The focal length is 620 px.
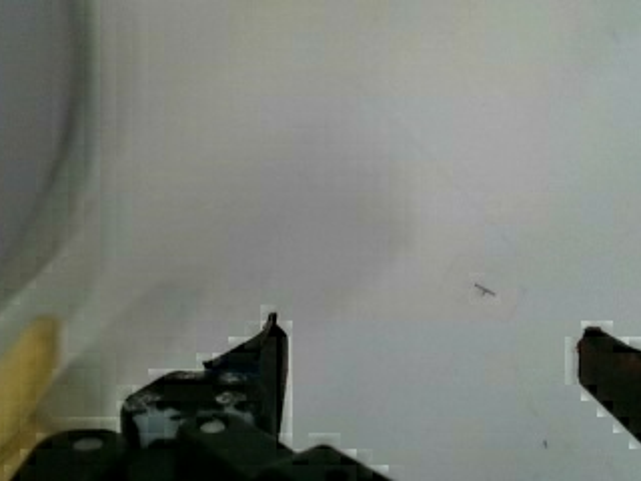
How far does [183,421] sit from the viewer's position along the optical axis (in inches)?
4.21

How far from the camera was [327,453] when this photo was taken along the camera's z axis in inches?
3.38

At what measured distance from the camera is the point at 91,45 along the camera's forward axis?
0.781ft

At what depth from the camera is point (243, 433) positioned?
0.100 meters

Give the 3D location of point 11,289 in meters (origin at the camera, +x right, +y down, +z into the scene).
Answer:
(-0.114, 0.018, 0.228)

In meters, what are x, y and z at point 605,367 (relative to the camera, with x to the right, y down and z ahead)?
(0.071, 0.032, 0.157)

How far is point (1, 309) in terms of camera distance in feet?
0.744

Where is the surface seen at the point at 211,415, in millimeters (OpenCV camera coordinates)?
(-19, 30, 105)

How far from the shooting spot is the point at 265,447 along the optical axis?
0.095 m

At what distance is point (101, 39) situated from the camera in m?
0.238

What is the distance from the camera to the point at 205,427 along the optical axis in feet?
0.329

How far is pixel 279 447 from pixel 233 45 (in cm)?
17.6

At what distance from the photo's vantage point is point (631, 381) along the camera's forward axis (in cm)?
14.7
